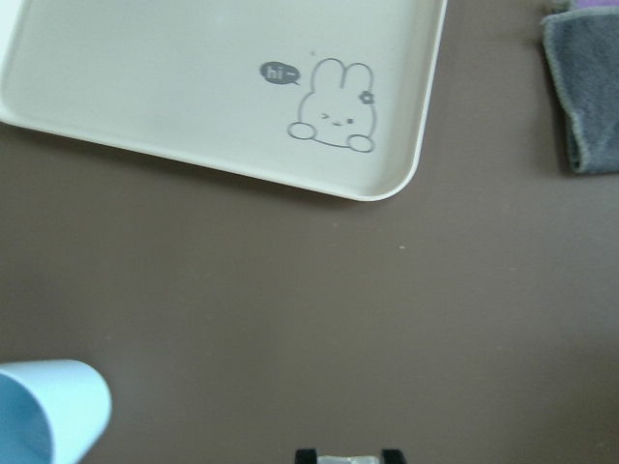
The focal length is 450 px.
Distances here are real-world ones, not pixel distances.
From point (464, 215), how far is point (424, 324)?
7.9cm

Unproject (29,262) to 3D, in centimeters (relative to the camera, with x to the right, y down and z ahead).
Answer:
(-19.0, 2.2, 30.2)

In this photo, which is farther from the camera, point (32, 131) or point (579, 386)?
point (32, 131)

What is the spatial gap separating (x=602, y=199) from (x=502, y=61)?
0.118m

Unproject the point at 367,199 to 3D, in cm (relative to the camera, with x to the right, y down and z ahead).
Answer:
(3.7, -2.0, 29.4)

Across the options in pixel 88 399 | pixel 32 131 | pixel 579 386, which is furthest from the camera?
pixel 32 131

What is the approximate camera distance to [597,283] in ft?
0.979

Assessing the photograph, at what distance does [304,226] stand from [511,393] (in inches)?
6.84

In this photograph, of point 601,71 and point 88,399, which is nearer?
point 88,399

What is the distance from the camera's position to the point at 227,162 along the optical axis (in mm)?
307

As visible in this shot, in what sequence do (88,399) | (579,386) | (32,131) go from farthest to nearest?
(32,131) → (579,386) → (88,399)

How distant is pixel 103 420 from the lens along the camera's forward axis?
0.271m

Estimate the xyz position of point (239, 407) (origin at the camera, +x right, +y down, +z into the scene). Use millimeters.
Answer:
(-46, 115, 291)

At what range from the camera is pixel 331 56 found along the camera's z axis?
0.317 meters

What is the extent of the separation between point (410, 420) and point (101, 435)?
7.89 inches

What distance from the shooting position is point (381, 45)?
318mm

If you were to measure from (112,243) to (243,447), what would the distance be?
0.526ft

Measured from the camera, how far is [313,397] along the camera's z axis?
29.1 cm

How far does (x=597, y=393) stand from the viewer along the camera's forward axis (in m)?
0.290

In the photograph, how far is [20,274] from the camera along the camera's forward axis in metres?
0.301

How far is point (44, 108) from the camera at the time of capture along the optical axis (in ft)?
1.029

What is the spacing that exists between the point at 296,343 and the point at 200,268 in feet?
0.268
